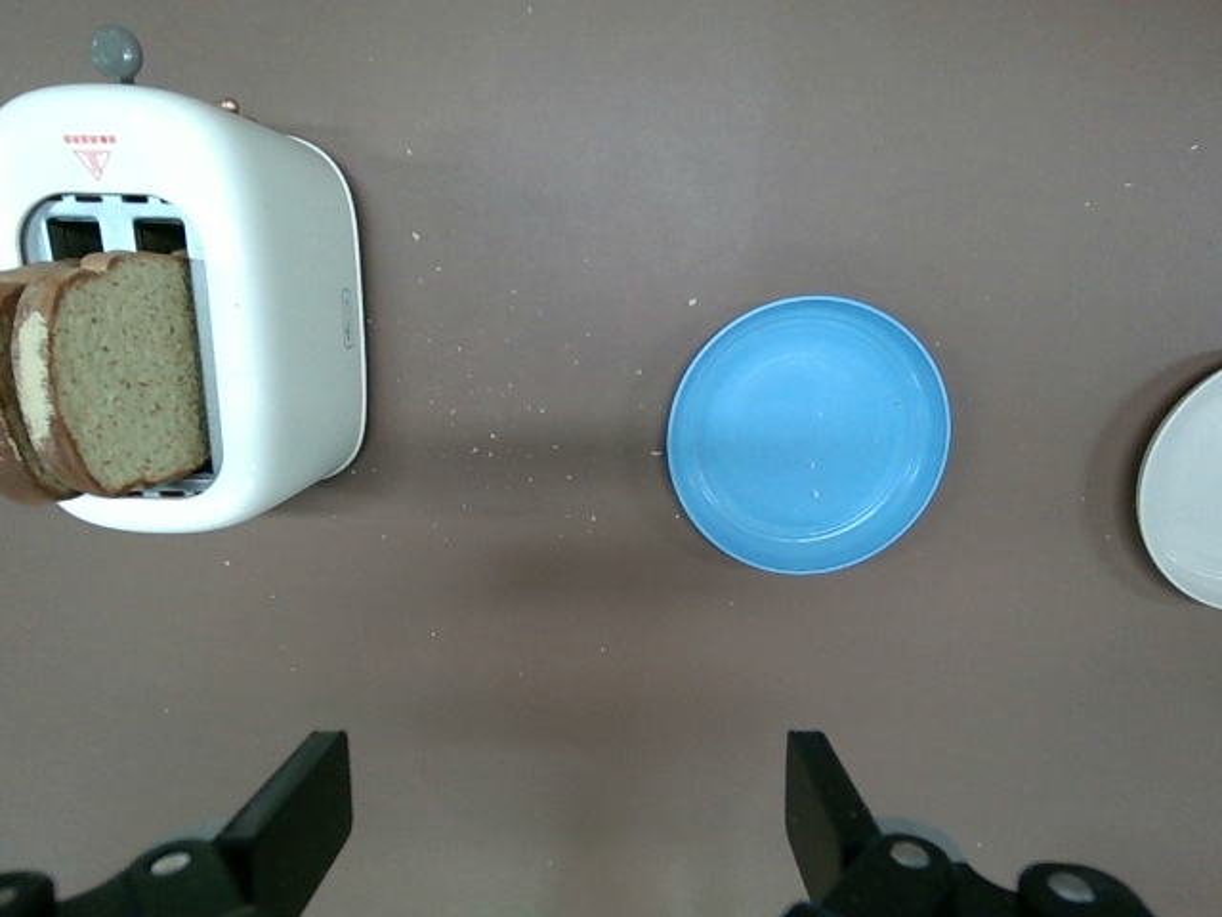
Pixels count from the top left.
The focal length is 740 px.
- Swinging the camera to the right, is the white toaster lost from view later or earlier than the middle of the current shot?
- earlier
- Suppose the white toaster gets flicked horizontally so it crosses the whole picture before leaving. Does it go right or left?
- right
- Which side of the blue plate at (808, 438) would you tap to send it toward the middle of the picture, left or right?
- right
